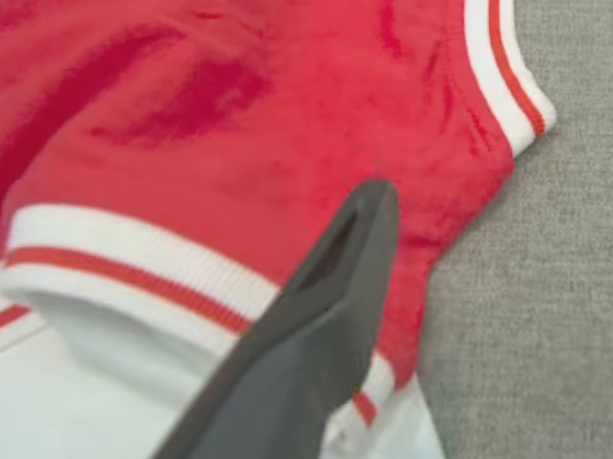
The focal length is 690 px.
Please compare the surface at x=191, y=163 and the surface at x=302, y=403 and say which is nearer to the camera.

surface at x=302, y=403

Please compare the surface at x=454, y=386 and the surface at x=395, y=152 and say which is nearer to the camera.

surface at x=454, y=386

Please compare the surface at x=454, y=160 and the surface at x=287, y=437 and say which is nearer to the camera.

surface at x=287, y=437

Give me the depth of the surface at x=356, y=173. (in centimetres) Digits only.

16.6

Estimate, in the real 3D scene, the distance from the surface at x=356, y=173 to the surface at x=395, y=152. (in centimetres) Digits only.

1.1

